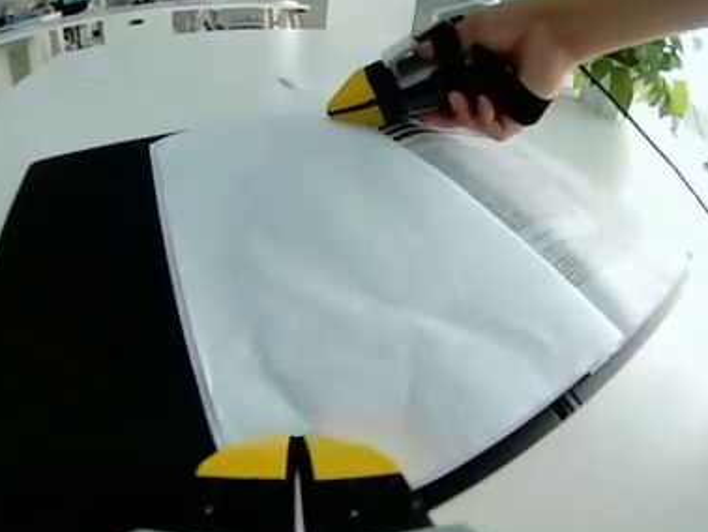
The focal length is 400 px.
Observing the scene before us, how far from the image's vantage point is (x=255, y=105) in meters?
0.370

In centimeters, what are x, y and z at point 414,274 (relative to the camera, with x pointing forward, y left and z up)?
(19.0, -3.0, -0.4)

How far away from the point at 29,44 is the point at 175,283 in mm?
3229

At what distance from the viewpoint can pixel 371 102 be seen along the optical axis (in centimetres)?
31.8

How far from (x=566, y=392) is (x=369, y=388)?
91 mm

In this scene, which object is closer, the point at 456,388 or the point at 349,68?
the point at 456,388

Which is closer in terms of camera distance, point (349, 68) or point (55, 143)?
point (55, 143)

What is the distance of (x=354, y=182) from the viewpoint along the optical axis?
251mm

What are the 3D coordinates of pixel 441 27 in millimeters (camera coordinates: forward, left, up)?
(272, -77, 189)

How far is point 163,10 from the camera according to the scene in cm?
167.4

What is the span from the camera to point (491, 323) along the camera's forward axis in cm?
17.2

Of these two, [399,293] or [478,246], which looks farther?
[478,246]

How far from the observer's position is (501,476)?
12.2 cm

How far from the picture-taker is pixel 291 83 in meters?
0.451

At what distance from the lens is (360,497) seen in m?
0.078

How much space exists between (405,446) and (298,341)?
0.192 feet

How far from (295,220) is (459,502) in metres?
0.162

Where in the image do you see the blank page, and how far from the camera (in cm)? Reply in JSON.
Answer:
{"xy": [366, 276], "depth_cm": 18.6}
